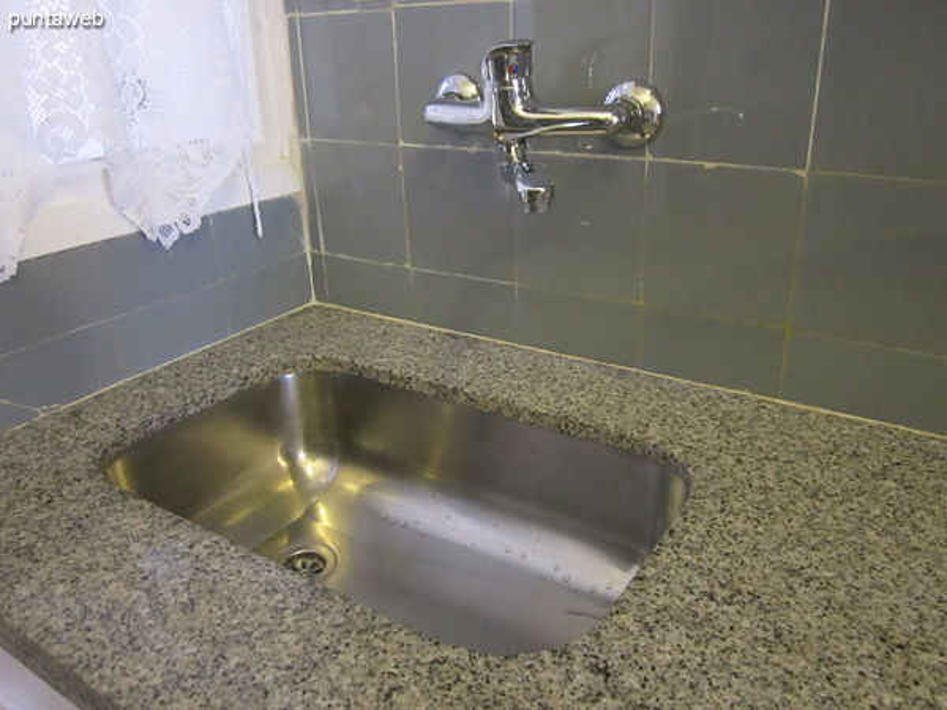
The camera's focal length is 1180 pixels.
<question>Find the true width of the gray ceramic wall tile seen at column 720, row 240. Measure in millimetres. A rough figure will do. Return JSON.</question>
<answer>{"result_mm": 135}</answer>
<question>how far away is the sink drain seen at column 310, row 560 from the camera in this shot
Measure in millimetres. A rough figure will do. Return JSON.</question>
<answer>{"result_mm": 1043}</answer>
<question>Give the depth of the stainless steel sink relative to the camera. Measure in millimetres. A rough figure will do. Return JSON.</question>
<answer>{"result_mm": 1085}</answer>
<question>The sink drain seen at column 310, row 560 and the stainless steel sink seen at column 414, row 505: distance in millimetres? A rough figure will do. Return JSON.</question>
<answer>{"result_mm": 109}</answer>
